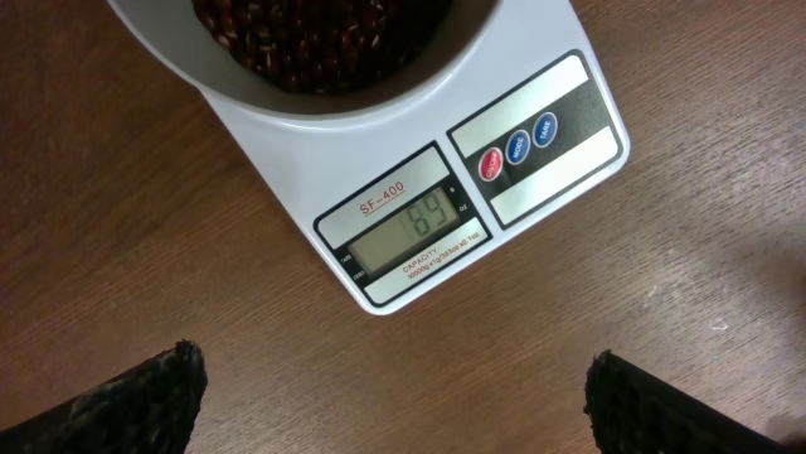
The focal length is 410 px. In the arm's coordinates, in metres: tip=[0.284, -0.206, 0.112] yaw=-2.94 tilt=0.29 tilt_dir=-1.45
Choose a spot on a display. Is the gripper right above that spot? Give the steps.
Display: at (426, 218)
Going straight down, the gripper lands at: (397, 261)
Gap right in the picture ≈ 0.013 m
Gap up in the picture ≈ 0.021 m
Picture right, in the arm's axes = (cos(yaw), sin(yaw)) = (cos(-2.94), sin(-2.94)) = (-0.980, -0.200)
Picture up, in the arm's axes = (-sin(yaw), cos(yaw)) = (0.200, -0.980)
Move = gap right · picture right + gap up · picture up = 0.013 · (-0.980, -0.200) + 0.021 · (0.200, -0.980) = (-0.009, -0.023) m
Goal = tip + move = (0.284, -0.206) + (-0.009, -0.023) = (0.275, -0.229) m
Distance to move = √((-0.009)² + (-0.023)²) = 0.025 m
Lined up (within 0.02 m)? 0.025 ≥ 0.02, so no
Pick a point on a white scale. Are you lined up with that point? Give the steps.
White scale: at (416, 177)
Going straight down, the gripper lands at: (397, 261)
Gap right in the picture ≈ 0.008 m
Gap up in the picture ≈ 0.040 m
Picture right, in the arm's axes = (cos(yaw), sin(yaw)) = (cos(-2.94), sin(-2.94)) = (-0.980, -0.200)
Picture up, in the arm's axes = (-sin(yaw), cos(yaw)) = (0.200, -0.980)
Move = gap right · picture right + gap up · picture up = 0.008 · (-0.980, -0.200) + 0.040 · (0.200, -0.980) = (0.000, -0.041) m
Goal = tip + move = (0.284, -0.206) + (0.000, -0.041) = (0.284, -0.247) m
Distance to move = √(0.000² + (-0.041)²) = 0.041 m
Lined up (within 0.02 m)? 0.041 ≥ 0.02, so no
